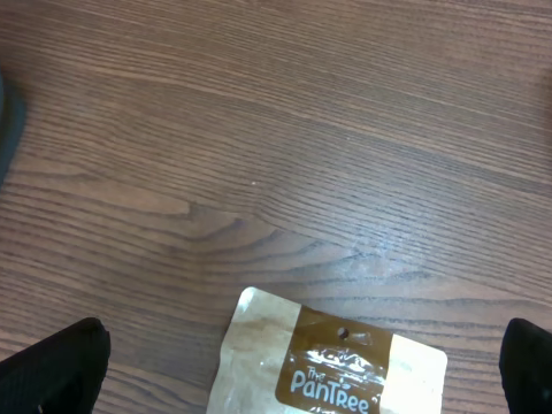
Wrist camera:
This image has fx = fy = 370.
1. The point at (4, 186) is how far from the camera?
Around 11.4 inches
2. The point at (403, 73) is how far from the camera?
Around 11.7 inches
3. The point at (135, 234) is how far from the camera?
Around 11.1 inches
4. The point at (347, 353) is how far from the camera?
Around 9.9 inches
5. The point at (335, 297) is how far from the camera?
Around 10.7 inches
